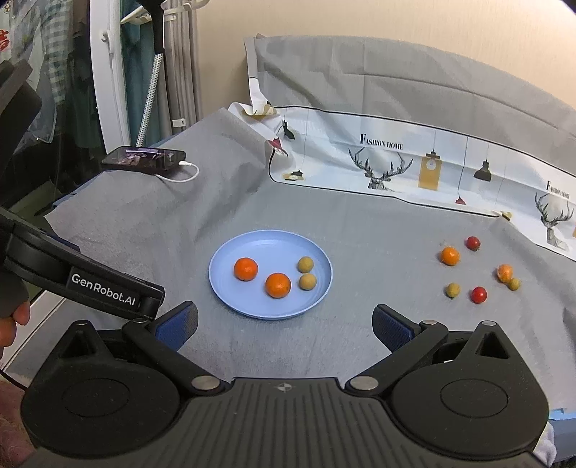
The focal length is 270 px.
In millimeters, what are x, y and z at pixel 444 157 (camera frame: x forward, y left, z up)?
(639, -446, 236)

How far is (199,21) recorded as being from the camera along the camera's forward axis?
814 mm

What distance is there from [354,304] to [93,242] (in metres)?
0.396

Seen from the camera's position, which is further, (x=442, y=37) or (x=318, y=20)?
(x=318, y=20)

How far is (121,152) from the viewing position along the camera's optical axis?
16.87 inches

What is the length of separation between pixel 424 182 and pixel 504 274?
372 mm

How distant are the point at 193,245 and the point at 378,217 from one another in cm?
40.9

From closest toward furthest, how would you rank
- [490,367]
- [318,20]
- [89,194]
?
[490,367], [89,194], [318,20]

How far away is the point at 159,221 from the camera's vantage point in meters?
0.392

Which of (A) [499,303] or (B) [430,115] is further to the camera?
(B) [430,115]

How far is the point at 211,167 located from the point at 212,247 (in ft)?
0.514

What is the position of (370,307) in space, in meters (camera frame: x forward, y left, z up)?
(0.402, -0.133, -0.103)

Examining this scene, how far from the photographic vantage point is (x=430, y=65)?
0.545 meters

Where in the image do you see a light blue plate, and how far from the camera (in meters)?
(252, 310), 0.385 meters

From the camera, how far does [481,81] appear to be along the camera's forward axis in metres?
0.500

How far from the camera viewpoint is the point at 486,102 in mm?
514

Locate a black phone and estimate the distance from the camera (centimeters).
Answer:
(144, 158), 41.7 centimeters

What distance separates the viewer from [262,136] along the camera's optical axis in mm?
597

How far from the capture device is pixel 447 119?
58.9cm
